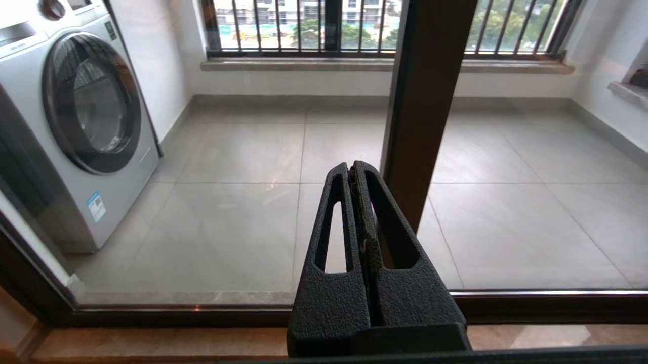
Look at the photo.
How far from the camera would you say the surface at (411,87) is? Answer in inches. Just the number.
20.8

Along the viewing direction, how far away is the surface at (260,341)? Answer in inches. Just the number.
38.3

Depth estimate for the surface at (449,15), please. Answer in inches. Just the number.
17.9

